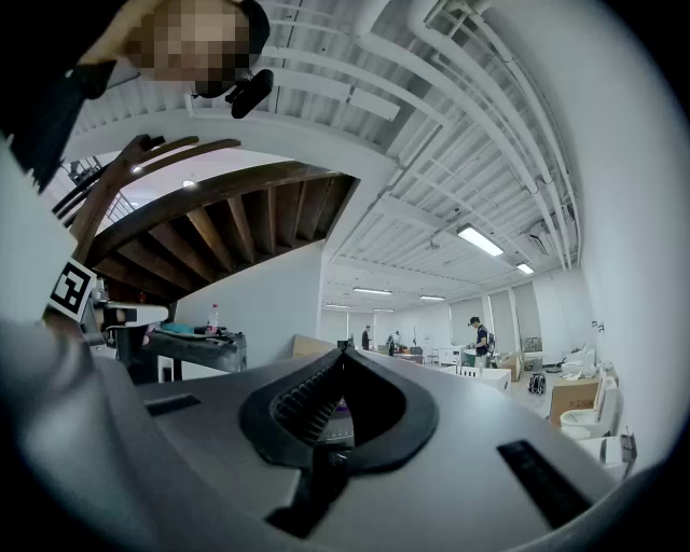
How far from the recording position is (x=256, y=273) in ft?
5.999

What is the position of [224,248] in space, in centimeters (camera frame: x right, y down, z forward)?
(-117.1, -20.2, 136.0)

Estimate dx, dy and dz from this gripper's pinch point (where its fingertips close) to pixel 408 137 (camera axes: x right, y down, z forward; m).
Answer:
(0.418, -0.924, 0.755)

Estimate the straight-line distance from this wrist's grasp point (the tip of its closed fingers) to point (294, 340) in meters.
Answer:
1.934

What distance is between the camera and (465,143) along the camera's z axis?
37.98 inches

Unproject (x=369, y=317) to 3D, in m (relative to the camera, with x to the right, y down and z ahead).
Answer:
(0.917, 1.880, 6.163)

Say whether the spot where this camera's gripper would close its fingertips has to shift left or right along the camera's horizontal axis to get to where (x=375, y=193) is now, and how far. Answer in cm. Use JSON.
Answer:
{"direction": "right", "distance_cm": 26.9}

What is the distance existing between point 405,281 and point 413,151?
3572mm

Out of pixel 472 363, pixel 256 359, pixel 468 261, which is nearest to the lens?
pixel 256 359

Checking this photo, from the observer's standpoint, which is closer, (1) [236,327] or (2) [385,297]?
(1) [236,327]

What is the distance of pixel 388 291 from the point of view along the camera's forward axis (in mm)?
4583

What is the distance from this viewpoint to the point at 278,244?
1.998 m

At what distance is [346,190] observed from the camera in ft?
4.996

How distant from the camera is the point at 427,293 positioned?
15.952 ft

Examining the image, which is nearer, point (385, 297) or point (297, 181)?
point (297, 181)

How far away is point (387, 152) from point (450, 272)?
3486mm

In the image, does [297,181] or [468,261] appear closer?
[297,181]

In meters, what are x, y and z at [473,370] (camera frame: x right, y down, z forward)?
(2.314, 1.828, 2.209)

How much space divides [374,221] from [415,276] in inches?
86.67

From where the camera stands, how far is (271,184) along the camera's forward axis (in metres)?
0.913

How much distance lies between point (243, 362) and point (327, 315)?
466.7 centimetres

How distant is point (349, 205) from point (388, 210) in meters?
0.402

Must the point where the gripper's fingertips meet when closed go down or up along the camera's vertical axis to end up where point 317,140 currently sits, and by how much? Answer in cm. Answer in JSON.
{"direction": "up", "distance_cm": 88.9}

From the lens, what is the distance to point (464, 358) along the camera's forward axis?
13.788ft

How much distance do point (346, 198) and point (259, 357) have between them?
1972mm

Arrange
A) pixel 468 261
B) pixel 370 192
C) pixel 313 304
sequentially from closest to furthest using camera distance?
pixel 370 192
pixel 313 304
pixel 468 261

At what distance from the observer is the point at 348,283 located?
4382 mm
